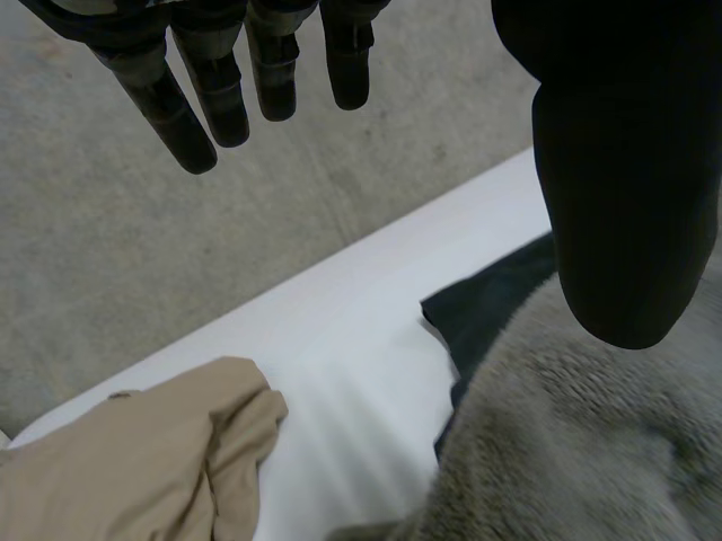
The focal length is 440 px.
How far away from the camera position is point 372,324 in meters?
0.480

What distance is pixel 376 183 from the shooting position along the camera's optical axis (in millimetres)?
737

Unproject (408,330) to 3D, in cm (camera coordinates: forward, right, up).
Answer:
(44.2, 4.7, -5.6)

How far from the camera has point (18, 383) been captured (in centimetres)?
60.7

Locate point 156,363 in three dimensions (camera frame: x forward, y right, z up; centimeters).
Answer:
(63.0, -29.4, -12.8)

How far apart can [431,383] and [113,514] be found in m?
0.241

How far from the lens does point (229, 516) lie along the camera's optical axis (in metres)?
0.309

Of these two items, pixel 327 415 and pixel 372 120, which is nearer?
pixel 327 415

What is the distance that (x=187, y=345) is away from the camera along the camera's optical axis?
64.4cm

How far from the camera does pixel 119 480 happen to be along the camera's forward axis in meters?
0.309

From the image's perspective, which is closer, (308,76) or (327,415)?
(327,415)

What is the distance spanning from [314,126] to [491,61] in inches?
13.45

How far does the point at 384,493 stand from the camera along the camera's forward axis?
29.0 cm

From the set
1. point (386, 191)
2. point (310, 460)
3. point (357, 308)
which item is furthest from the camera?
point (386, 191)

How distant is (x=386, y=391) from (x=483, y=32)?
0.657 m

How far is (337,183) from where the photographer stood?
0.712 meters

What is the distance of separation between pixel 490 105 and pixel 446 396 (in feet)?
2.009

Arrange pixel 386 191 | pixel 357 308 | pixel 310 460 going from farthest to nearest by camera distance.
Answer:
pixel 386 191 > pixel 357 308 > pixel 310 460

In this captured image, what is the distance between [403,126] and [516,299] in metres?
0.459

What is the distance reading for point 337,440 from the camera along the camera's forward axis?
1.139 feet

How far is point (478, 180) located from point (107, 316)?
0.631m

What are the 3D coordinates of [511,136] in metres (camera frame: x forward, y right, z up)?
(0.817, 0.277, 0.255)
